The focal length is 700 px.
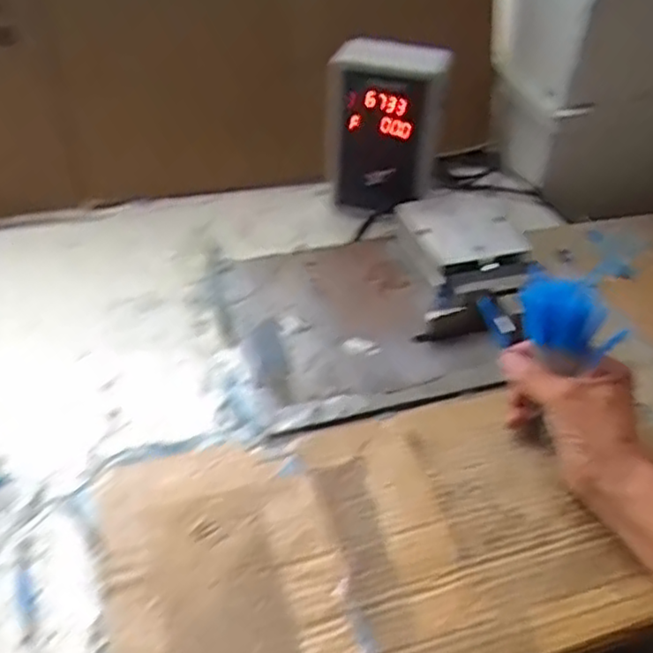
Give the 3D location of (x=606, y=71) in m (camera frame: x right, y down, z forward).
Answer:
(0.337, -0.308, 0.839)

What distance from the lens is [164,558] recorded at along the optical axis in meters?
0.48

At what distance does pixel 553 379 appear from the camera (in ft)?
1.74

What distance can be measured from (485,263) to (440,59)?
0.745 feet

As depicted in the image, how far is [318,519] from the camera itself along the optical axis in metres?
0.51

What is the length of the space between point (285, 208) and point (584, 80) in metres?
0.43

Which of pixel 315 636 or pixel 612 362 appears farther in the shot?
pixel 612 362

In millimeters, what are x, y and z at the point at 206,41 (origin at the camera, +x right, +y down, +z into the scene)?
(-161, -384, 938)

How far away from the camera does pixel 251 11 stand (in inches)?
35.10

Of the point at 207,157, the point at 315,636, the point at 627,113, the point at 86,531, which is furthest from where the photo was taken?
the point at 207,157

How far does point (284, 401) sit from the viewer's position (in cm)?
58.7

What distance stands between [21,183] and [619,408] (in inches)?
26.30

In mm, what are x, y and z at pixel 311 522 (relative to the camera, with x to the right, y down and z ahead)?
(-11, 142, 505)

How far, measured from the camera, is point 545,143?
78.7 cm

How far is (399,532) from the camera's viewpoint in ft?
1.65

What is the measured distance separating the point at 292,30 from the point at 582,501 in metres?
0.66

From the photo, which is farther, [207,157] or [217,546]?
[207,157]

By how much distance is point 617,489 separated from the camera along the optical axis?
1.573ft

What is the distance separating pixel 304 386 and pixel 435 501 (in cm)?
14.8

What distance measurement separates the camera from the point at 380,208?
79.3cm

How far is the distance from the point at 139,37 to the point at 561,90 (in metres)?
0.56

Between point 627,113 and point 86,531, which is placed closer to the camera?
point 86,531

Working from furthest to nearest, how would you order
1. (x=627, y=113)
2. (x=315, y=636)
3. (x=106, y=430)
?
(x=627, y=113)
(x=106, y=430)
(x=315, y=636)
